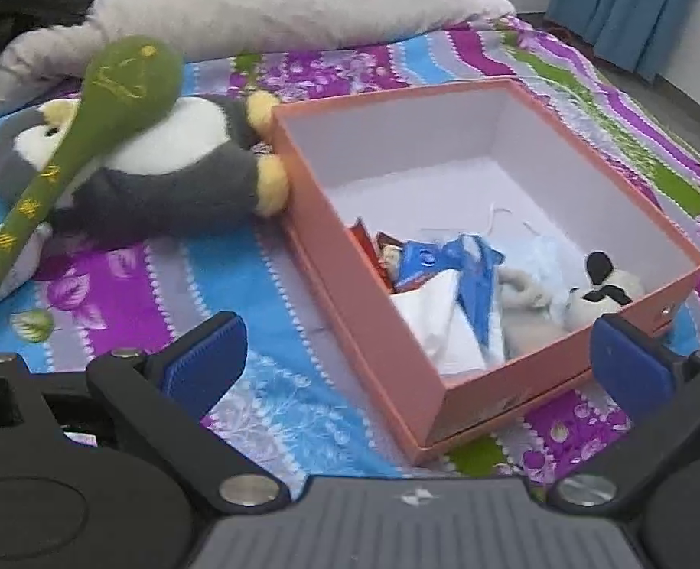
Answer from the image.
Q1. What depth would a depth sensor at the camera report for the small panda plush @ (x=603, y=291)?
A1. 0.516 m

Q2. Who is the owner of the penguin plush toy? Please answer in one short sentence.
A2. The photo does not show who owns the penguin plush toy.

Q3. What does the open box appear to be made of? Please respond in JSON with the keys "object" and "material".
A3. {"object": "open box", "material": "cardboard"}

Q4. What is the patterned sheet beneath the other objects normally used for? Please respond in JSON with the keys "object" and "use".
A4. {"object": "patterned sheet", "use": "covering a bed"}

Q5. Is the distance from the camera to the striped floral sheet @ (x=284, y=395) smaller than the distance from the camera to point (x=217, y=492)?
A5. nope

